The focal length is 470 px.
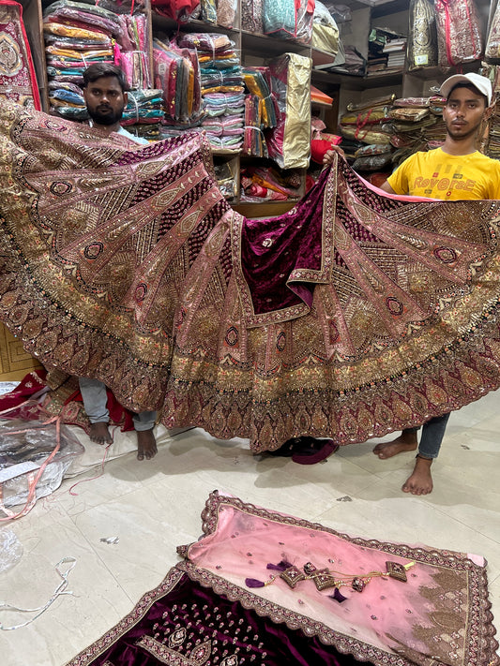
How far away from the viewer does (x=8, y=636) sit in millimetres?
1330

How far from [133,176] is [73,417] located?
127 centimetres

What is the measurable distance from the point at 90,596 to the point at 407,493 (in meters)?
1.28

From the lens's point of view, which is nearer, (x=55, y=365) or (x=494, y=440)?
(x=55, y=365)

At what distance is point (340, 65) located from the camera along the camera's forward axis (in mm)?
3961

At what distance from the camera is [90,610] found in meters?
1.42

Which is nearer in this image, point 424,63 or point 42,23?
point 42,23

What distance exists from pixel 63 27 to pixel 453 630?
2.93 meters

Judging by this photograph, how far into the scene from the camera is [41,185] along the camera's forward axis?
5.76 feet

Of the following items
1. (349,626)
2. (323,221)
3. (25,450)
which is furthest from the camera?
(25,450)

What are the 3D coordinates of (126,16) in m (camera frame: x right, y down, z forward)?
(-0.66, -1.70, 2.53)

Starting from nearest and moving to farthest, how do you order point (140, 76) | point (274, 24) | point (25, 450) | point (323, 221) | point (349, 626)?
point (349, 626) < point (323, 221) < point (25, 450) < point (140, 76) < point (274, 24)

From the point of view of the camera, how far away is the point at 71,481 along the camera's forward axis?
2027 mm

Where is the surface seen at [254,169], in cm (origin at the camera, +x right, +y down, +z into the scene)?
(4, -127, 365)

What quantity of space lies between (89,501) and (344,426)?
106 cm

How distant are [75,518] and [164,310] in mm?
867

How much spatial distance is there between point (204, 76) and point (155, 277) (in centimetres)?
182

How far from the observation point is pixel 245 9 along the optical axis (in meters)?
3.11

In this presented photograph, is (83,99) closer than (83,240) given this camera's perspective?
No

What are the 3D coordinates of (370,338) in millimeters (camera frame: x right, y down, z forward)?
(463, 22, 1817)

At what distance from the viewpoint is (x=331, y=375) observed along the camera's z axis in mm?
1863

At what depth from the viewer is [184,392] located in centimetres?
192

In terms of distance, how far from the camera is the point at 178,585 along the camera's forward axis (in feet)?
4.87
